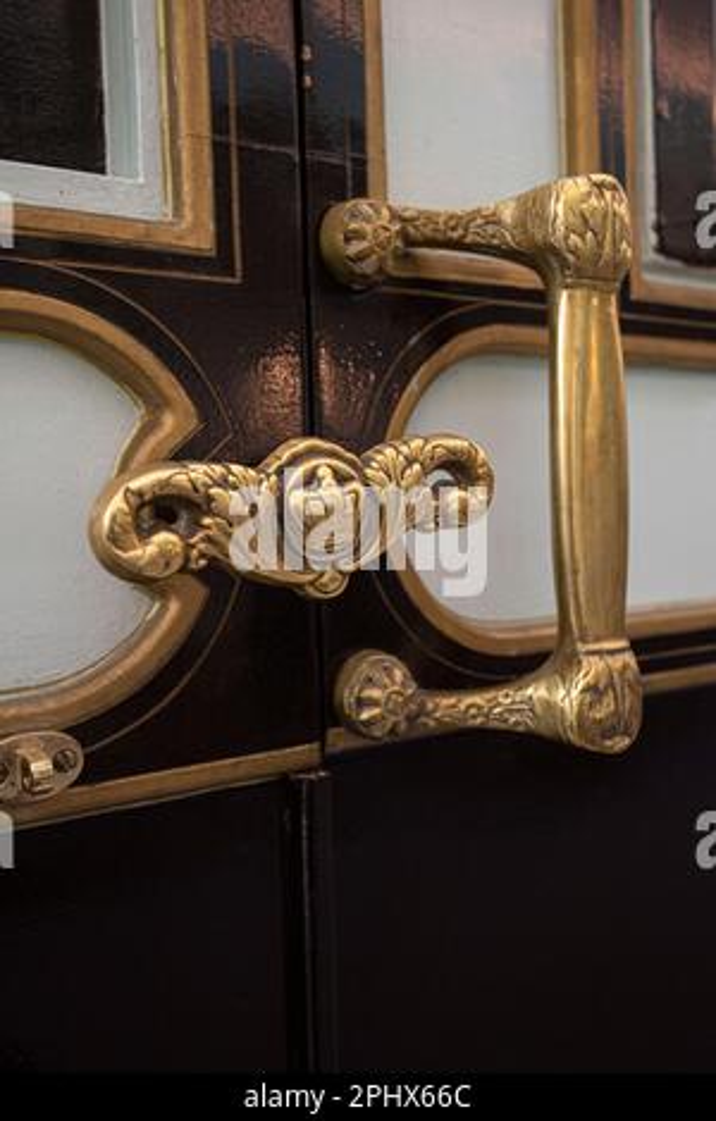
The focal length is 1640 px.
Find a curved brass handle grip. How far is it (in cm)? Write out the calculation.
Location: (581, 461)
Edges: (523, 194), (542, 733)
Size in pixels = √((542 − 523)² + (733 − 194)²) = 539 px
Real size ≈ 18.5 cm
Depth = focal length × real size ÷ size in pixels = 1640 × 18.5 ÷ 539 = 56.3 cm
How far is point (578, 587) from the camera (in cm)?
56.2
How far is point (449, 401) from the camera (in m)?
0.600
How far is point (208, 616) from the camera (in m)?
0.546
